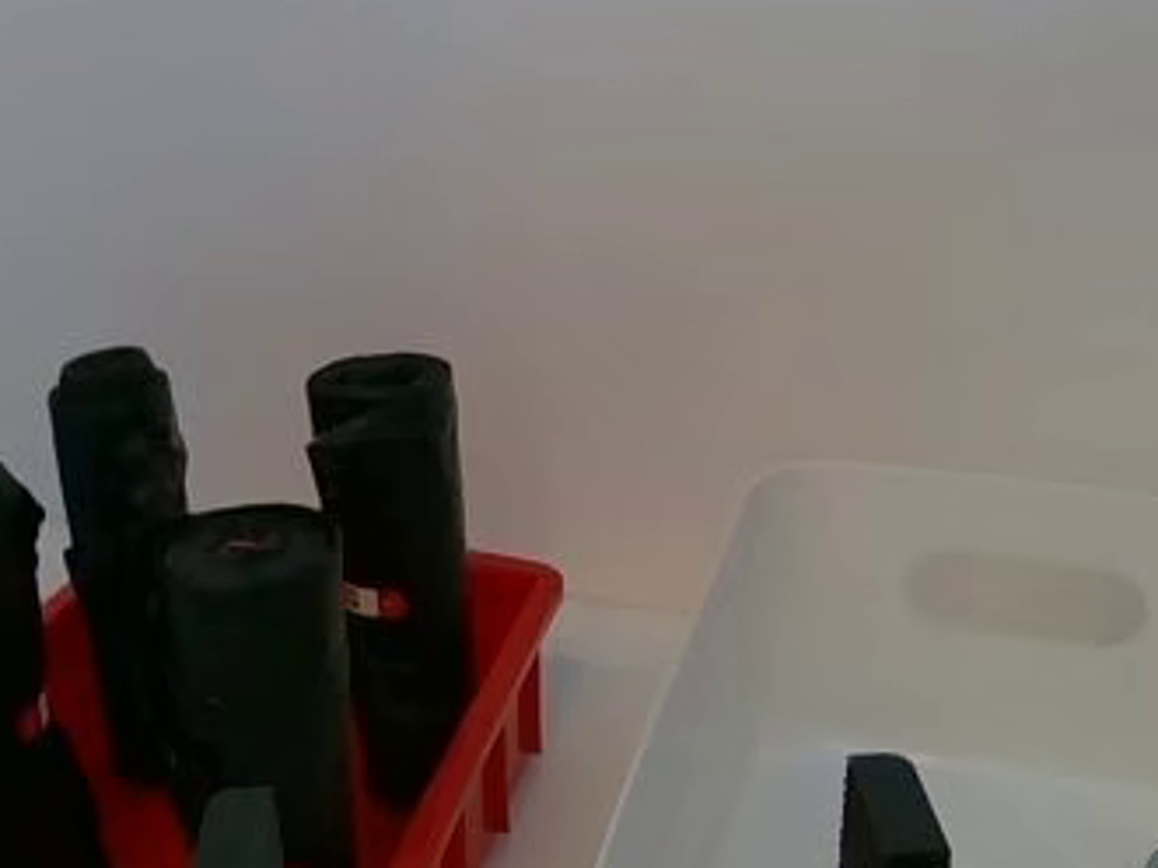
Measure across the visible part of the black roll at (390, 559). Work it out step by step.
Actual span ≈ 15.7 cm
Edges: (378, 355), (406, 802)
Span in pixels = √((406 − 378)² + (802 − 355)²) = 448 px
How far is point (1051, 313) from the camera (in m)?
0.524
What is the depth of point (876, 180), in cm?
52.5
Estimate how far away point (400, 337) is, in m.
0.608
